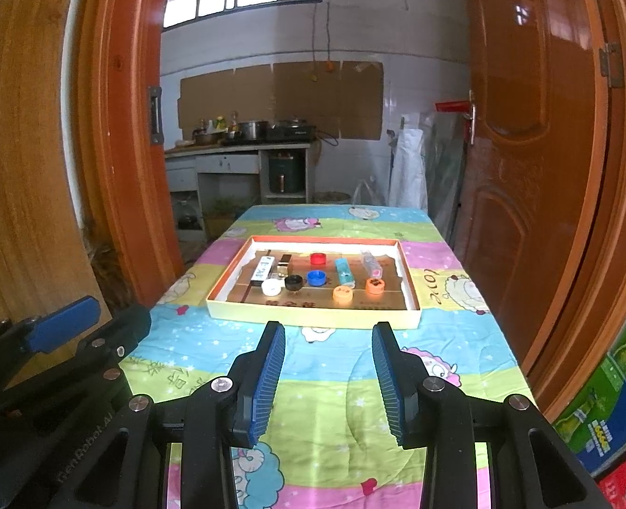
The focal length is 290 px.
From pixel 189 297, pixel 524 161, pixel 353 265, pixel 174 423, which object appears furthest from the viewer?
pixel 524 161

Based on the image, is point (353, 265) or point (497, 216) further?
point (497, 216)

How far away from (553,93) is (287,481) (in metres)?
0.864

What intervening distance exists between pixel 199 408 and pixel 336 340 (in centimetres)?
30.2

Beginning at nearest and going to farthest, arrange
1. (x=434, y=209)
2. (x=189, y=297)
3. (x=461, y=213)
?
(x=189, y=297) < (x=461, y=213) < (x=434, y=209)

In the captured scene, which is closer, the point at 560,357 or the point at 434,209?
the point at 560,357

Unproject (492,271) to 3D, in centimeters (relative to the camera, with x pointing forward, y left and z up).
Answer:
(85.8, -62.1, -6.0)

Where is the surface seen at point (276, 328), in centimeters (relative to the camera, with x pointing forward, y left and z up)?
(11.5, 1.5, -3.0)

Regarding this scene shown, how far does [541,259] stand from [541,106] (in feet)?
1.319

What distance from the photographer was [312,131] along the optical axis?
180.1 cm

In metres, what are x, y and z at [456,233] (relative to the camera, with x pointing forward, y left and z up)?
(1.362, -0.742, 0.108)

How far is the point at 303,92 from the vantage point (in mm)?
2068

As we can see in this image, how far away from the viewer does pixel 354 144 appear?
2.178 m

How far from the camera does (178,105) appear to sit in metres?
2.200

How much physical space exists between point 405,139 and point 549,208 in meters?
1.109

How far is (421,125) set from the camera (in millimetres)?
2062

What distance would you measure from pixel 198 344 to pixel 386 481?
0.919 feet

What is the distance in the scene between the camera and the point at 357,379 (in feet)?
0.978

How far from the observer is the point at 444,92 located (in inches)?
75.23

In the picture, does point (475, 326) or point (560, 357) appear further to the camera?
point (560, 357)

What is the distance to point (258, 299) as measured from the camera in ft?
1.448

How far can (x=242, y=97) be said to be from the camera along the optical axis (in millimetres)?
2130

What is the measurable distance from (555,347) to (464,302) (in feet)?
1.256
